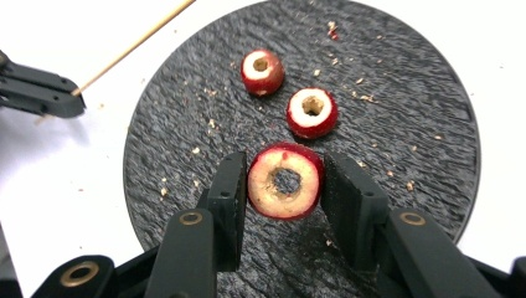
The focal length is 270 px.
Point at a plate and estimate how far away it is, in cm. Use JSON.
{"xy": [403, 112], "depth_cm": 15.7}
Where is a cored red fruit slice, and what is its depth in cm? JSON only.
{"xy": [285, 181], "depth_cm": 16.5}
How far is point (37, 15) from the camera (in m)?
0.294
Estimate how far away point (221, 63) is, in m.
0.198
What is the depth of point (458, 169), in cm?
13.5
